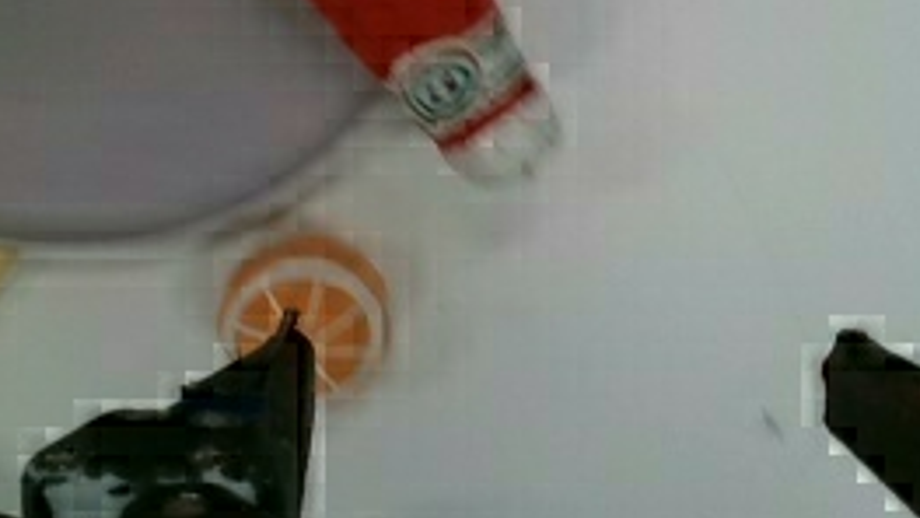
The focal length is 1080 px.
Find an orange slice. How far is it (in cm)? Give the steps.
Location: (306, 274)
Endpoints: (235, 269), (382, 343)
Size in the image = sqrt((382 - 235)^2 + (343 - 269)^2) = 165 px
Real size: about 5.0 cm
Depth = focal length * real size / size in the image = 1080 * 5.0 / 165 = 32.7 cm
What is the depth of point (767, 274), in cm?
31.4
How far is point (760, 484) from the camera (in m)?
0.30
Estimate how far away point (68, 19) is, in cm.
31.9
